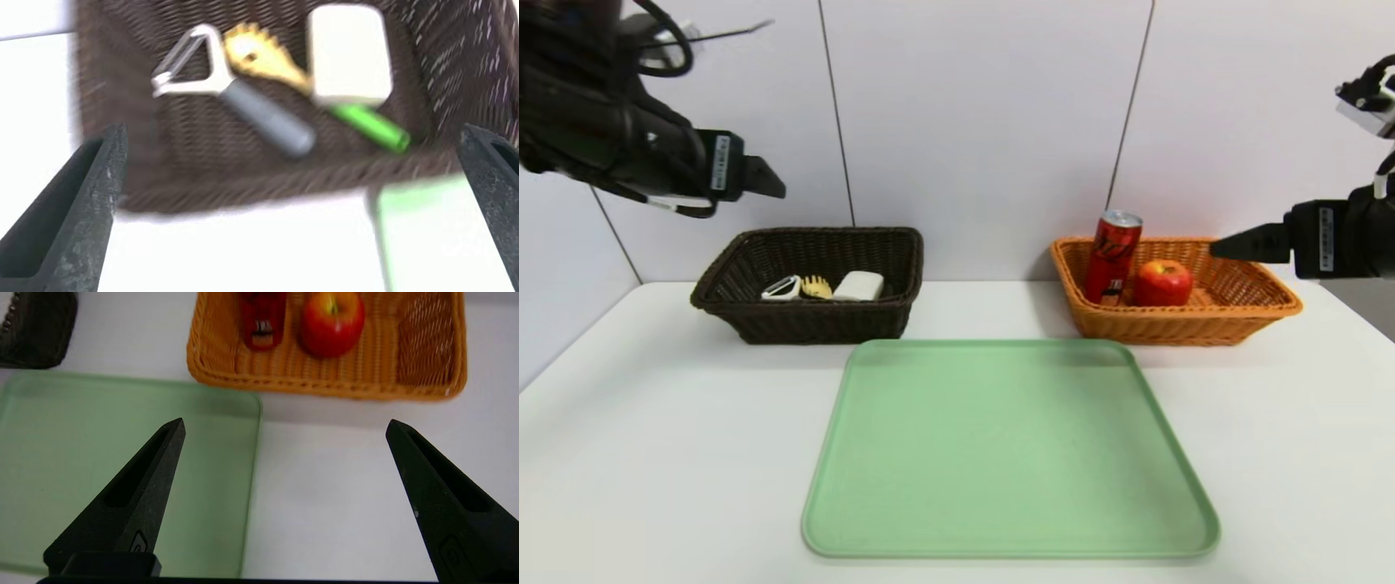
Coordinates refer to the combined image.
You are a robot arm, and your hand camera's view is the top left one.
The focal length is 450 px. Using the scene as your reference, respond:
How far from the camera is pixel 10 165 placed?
41.1cm

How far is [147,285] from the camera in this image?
370mm

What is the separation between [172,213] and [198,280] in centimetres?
10.7

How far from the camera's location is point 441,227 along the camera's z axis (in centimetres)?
36.6

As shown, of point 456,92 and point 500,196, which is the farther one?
point 456,92

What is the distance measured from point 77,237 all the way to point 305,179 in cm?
20.9

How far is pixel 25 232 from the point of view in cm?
8.3

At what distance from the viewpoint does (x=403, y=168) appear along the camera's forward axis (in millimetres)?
285

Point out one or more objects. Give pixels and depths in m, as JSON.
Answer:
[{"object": "peeler", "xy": [227, 90], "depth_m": 0.387}, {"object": "white block", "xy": [348, 54], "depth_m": 0.366}]

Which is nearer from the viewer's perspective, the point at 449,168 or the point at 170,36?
the point at 449,168

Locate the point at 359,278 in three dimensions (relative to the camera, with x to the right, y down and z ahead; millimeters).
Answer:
(81, 106, 361)

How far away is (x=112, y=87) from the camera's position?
327mm

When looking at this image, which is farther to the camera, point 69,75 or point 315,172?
point 69,75

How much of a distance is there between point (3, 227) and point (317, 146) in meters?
0.28

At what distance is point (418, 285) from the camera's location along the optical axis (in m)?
0.35

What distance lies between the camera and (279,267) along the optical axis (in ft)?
1.21

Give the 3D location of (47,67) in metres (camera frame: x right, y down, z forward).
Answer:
(-0.206, -0.076, 0.440)

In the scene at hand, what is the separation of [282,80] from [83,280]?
33.4cm
